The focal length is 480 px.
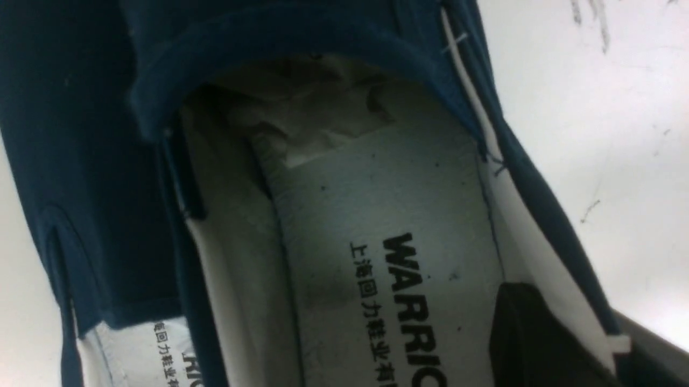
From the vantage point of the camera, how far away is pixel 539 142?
0.788 feet

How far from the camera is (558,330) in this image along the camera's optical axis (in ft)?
0.308

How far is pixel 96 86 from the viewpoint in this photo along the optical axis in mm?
142

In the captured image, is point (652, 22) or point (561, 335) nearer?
point (561, 335)

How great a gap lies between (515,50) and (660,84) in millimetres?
84

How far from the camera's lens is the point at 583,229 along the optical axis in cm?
25.3

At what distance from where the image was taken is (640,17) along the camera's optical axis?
0.242m

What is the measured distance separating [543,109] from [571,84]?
0.74 inches

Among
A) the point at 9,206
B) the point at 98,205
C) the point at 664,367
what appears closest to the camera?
the point at 664,367

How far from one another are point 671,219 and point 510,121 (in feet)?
0.369

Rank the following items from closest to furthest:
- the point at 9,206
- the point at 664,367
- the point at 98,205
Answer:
1. the point at 664,367
2. the point at 98,205
3. the point at 9,206

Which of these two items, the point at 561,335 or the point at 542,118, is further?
the point at 542,118

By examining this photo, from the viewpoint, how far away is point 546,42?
233mm

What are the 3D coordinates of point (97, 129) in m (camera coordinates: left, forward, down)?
(0.072, 0.141, -0.020)

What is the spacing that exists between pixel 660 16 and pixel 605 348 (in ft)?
0.736

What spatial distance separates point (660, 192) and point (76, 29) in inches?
10.88

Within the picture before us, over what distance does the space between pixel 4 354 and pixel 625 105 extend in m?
0.329

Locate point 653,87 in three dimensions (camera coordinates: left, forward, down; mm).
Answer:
(-156, 249, -57)

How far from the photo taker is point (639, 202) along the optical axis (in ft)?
0.846

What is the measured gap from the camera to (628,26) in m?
0.241

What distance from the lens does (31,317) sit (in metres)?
0.233

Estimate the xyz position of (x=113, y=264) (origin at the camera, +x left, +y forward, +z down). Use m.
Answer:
(0.065, 0.136, 0.018)

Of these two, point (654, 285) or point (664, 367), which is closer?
point (664, 367)
